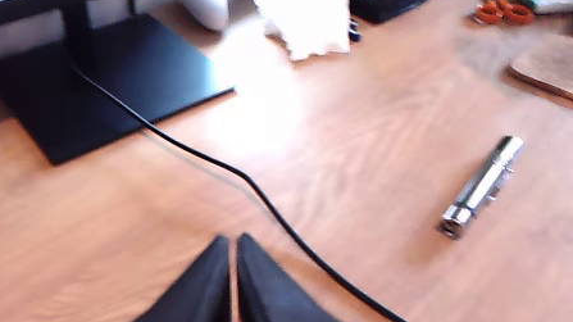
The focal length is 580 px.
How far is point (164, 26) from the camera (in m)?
0.621
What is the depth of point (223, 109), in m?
0.507
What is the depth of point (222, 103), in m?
0.514
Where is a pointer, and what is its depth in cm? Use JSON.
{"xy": [483, 185], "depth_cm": 39.7}
